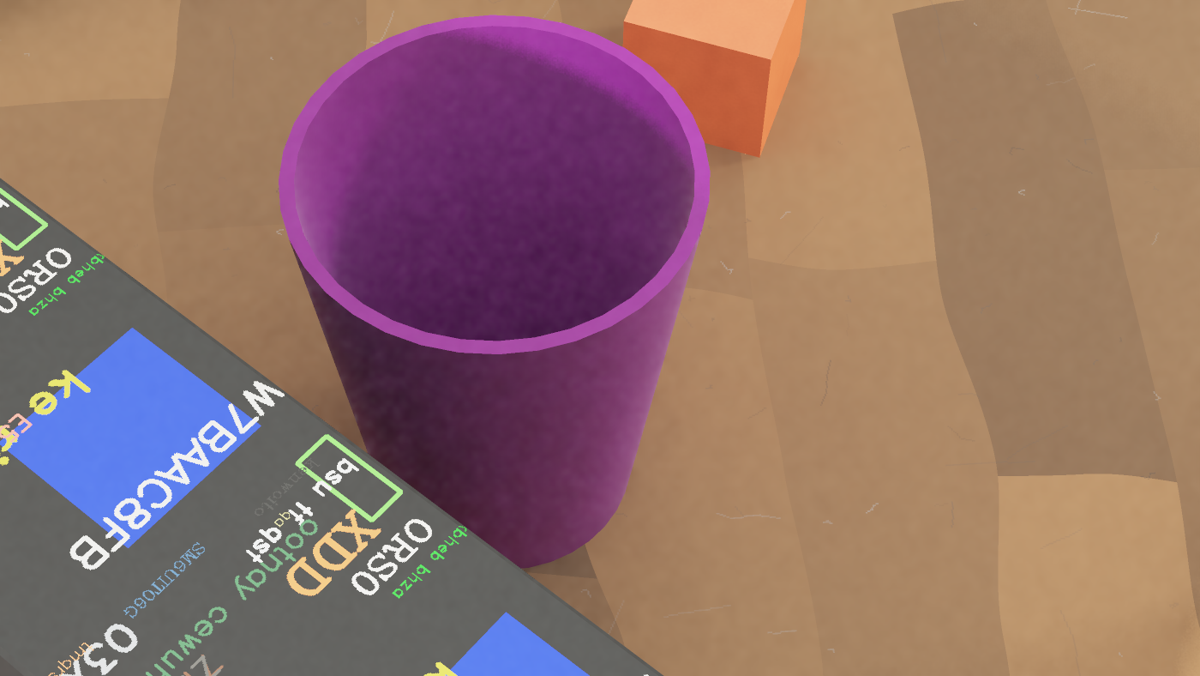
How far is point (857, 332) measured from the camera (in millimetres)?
557

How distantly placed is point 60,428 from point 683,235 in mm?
150

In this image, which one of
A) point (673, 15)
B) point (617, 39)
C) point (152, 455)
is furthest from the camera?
point (617, 39)

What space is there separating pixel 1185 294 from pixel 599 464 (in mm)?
169

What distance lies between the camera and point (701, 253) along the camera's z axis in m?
0.570

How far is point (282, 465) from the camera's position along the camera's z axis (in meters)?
0.325

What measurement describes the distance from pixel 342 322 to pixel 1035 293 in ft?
0.661

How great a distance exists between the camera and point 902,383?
549 millimetres

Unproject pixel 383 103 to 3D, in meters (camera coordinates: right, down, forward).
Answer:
(-0.045, -0.048, 0.474)

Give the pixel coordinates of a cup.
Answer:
(499,242)

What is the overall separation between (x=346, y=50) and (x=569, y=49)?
14.9 centimetres

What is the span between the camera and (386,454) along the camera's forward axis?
1.595 ft

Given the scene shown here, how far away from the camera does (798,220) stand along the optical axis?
576mm

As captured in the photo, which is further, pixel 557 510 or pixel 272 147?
pixel 272 147

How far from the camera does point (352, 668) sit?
12.11 inches

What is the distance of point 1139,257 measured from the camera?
0.572 m

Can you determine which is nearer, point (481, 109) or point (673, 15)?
point (481, 109)

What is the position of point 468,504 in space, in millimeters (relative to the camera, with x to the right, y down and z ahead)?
(-28, 35, 488)
